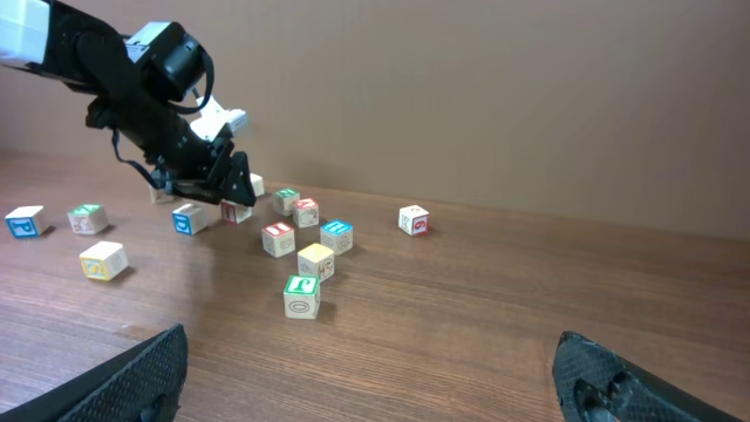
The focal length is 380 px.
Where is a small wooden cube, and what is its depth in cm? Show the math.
Position in the image: (102, 258)
Endpoints: (94, 245), (114, 276)
Size in pixels = sqrt((114 - 94)^2 + (276 - 245)^2) = 37 px
True size ≈ 4.2 cm
Distance = focal length * true size / size in pixels = 380 * 4.2 / 37 = 43.1 cm
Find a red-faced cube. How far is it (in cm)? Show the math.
Position in the image: (413, 215)
Endpoints: (413, 205), (413, 235)
Size in pixels = 235 - 205 = 30 px
True size ≈ 4.0 cm
Distance = focal length * true size / size in pixels = 380 * 4.0 / 30 = 50.7 cm
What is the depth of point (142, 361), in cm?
7.6
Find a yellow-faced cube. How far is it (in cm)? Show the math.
Position in the image: (316, 256)
Endpoints: (298, 255), (335, 268)
Size in pixels = sqrt((335 - 298)^2 + (268 - 255)^2) = 39 px
True size ≈ 4.3 cm
Distance = focal length * true size / size in pixels = 380 * 4.3 / 39 = 41.9 cm
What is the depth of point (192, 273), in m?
0.42
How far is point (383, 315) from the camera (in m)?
0.38
